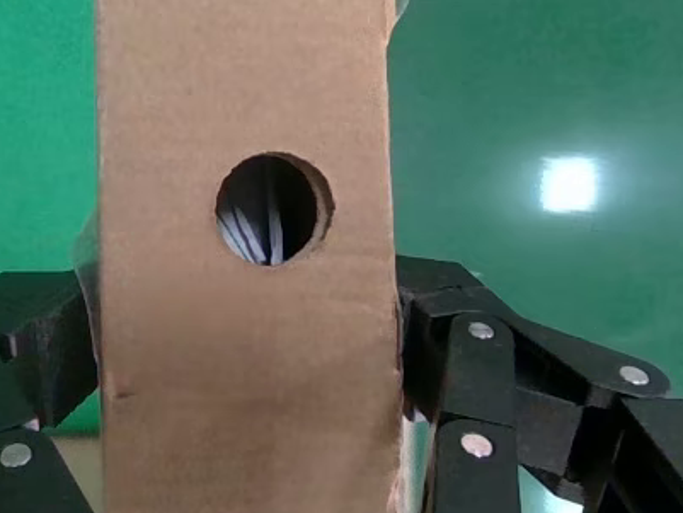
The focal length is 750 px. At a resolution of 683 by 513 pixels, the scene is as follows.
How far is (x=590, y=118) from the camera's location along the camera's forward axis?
29.03 inches

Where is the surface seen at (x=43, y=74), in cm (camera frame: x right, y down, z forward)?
(-22.5, -13.8, 52.8)

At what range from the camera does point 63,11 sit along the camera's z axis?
0.537 metres

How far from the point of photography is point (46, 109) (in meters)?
0.526

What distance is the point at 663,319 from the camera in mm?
756

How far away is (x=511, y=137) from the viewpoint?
70.6 cm

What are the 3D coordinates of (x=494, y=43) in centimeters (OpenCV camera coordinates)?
(13.7, -19.6, 70.6)

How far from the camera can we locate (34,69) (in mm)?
525

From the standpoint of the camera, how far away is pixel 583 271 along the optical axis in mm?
727

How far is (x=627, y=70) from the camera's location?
75.5 centimetres

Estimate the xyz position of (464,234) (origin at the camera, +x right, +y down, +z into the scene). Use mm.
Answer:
(104, -21, 684)

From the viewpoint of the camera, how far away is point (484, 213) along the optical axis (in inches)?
27.24
